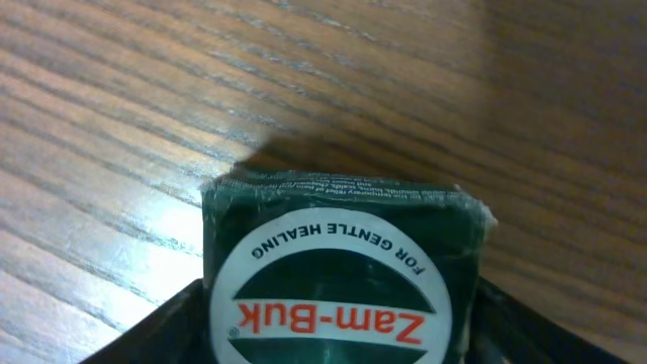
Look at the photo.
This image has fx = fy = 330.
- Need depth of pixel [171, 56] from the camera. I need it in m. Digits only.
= 0.092
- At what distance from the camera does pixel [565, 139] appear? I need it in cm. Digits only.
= 9.0
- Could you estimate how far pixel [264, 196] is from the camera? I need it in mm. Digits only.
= 72
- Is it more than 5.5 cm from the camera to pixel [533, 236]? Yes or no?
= Yes
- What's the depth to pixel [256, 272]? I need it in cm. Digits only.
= 7.4
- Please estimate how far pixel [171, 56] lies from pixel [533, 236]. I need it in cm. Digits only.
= 11.6
